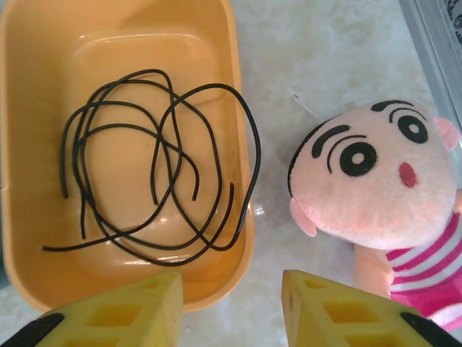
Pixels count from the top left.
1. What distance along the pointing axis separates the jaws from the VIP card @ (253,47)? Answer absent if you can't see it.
absent
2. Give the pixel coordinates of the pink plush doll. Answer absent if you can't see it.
(375,188)
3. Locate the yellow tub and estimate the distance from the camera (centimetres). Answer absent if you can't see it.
(43,275), 19.7 cm
